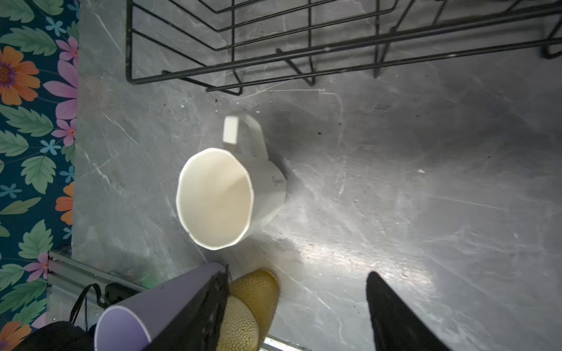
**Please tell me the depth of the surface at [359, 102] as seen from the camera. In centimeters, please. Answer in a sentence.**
The distance from the camera to the surface at [359, 102] is 23.9 cm.

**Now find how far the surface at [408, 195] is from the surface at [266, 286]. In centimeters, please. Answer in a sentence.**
The surface at [408, 195] lies at a distance from the surface at [266, 286] of about 19.7 cm.

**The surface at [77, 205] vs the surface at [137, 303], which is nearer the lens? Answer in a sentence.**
Of the surface at [77, 205] and the surface at [137, 303], nearest the camera position is the surface at [137, 303].

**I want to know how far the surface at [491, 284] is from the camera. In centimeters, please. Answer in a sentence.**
From where the picture was taken, the surface at [491, 284] is about 20.0 cm away.

